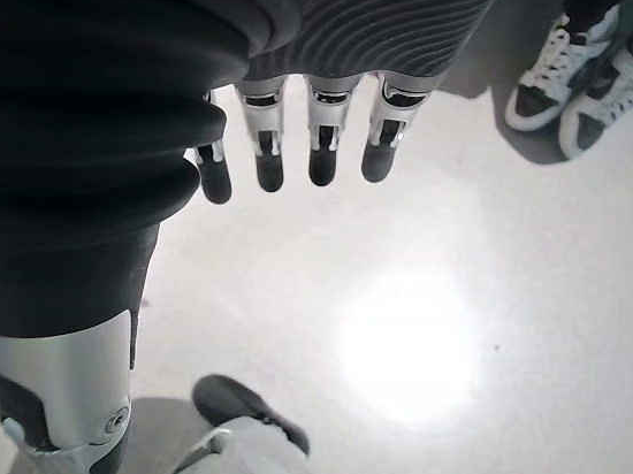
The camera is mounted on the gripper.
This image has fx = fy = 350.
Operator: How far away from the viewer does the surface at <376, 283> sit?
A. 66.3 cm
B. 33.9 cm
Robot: A
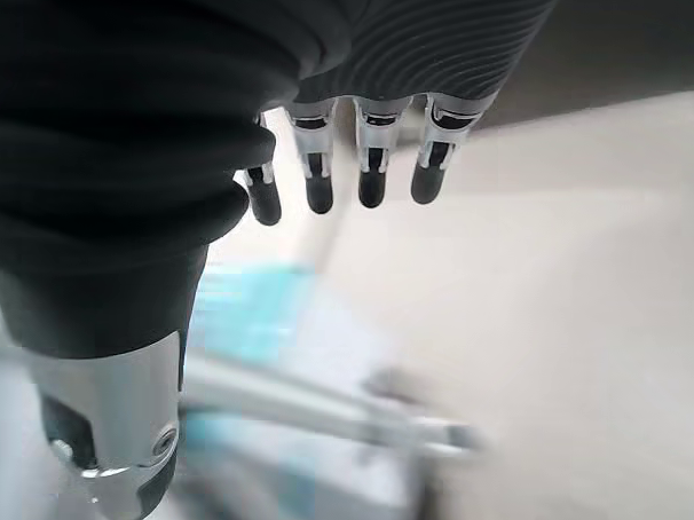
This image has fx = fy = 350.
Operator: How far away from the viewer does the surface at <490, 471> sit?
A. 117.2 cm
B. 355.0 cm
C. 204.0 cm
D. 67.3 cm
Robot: D
